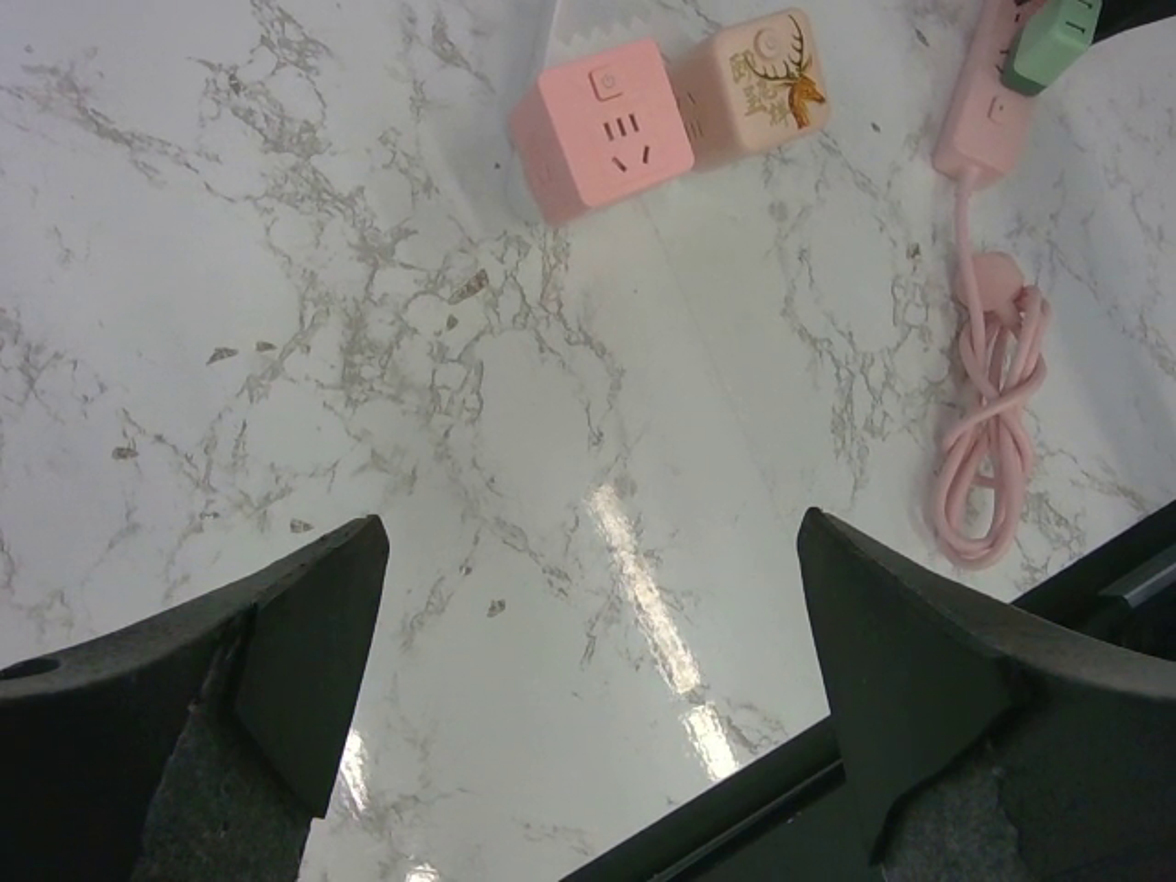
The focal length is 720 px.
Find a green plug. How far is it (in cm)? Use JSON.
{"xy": [1055, 37], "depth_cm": 42.5}
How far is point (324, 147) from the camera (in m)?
0.370
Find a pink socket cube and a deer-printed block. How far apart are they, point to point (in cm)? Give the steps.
Pink socket cube: pixel (598, 136), depth ≈ 30.8 cm
Deer-printed block: pixel (748, 87), depth ≈ 33.0 cm
Gap across the image ≈ 7.7 cm
Depth gap = 33.0 − 30.8 = 2.2 cm
Total distance = √(gap across the image² + depth gap²) = √(7.7² + 2.2²) = 8.0 cm
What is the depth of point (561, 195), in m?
0.328
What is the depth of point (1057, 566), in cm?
46.2
